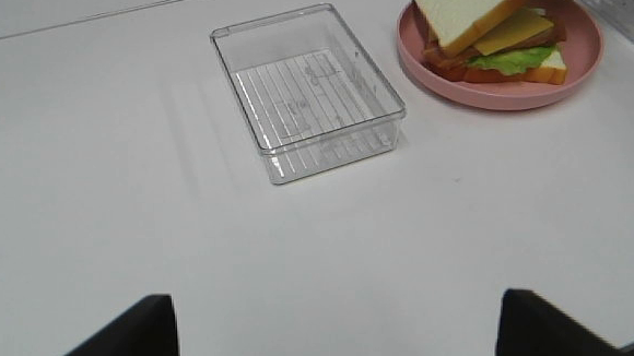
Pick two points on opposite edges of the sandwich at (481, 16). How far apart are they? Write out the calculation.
Actual size ≈ 13.6 cm
Endpoints: (424, 16), (552, 16)
Apparent size = 552 − 424 = 128 px
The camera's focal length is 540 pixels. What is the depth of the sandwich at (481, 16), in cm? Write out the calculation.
Depth = focal length × actual size ÷ apparent size = 540 × 13.6 ÷ 128 = 57.4 cm
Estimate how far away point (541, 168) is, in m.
0.48
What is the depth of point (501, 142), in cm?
50.3
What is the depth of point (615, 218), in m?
0.44
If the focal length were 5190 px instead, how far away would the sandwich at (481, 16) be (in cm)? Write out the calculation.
Depth = focal length × actual size ÷ apparent size = 5190 × 13.6 ÷ 128 = 551.4 cm
